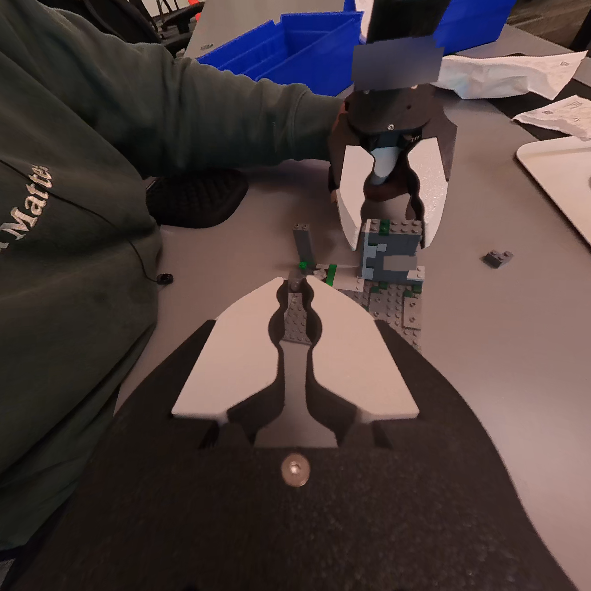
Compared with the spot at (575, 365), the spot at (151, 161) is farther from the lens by 165 mm.
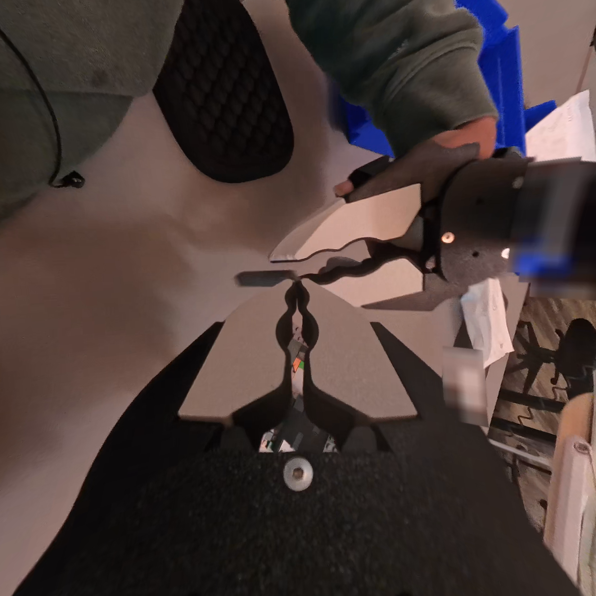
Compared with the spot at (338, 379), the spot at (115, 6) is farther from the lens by 65 mm.
